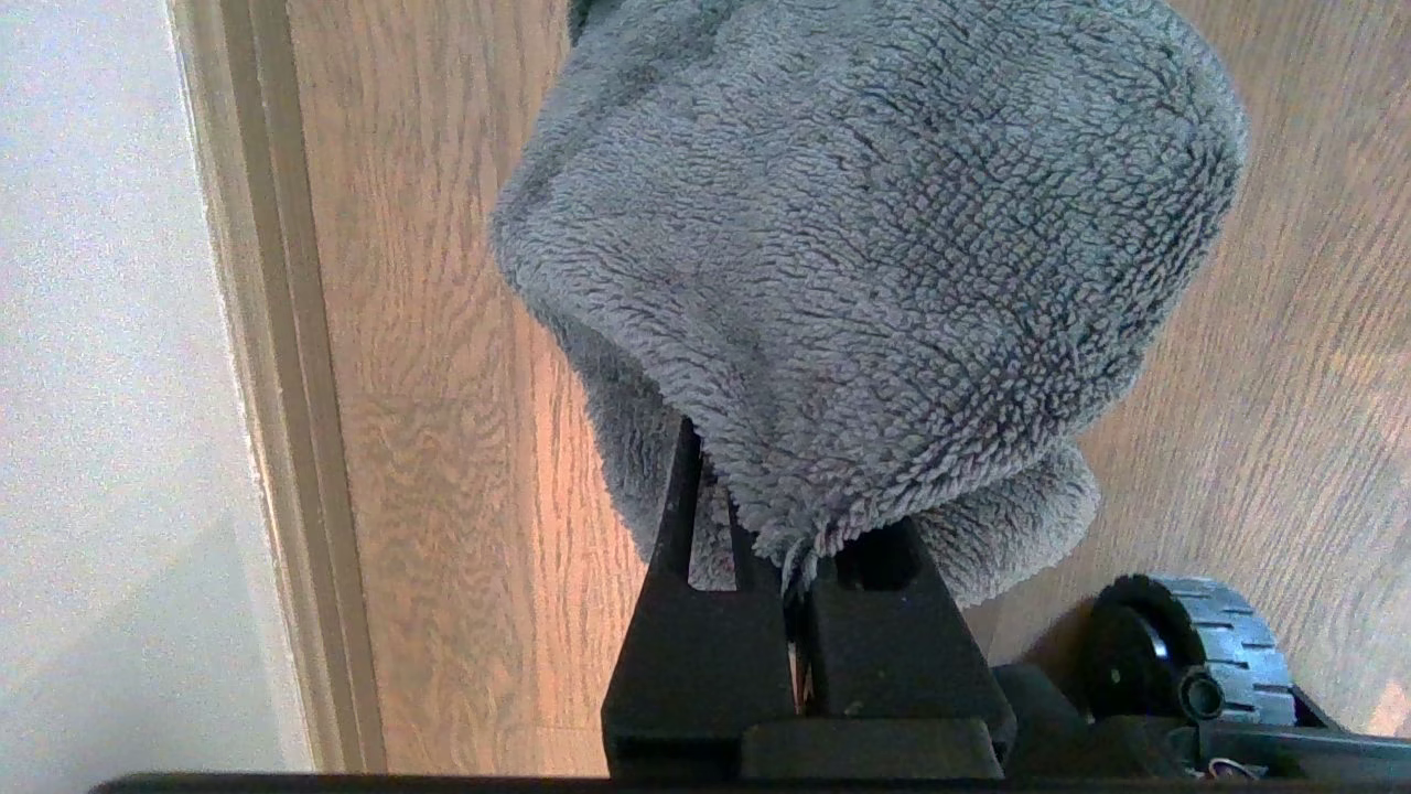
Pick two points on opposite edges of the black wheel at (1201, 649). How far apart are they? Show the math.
Actual size ≈ 13.4 cm
Opposite edges: (1083, 645), (1280, 653)
Size in pixels = √((1280 − 1083)² + (653 − 645)²) = 197 px
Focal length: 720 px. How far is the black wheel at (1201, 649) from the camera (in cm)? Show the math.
Depth = focal length × actual size / size in pixels = 720 × 13.4 / 197 = 49.0 cm
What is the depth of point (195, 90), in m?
0.368
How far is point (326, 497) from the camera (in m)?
0.520
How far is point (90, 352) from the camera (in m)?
0.345
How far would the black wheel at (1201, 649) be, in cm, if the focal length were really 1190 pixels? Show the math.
Depth = focal length × actual size / size in pixels = 1190 × 13.4 / 197 = 80.9 cm
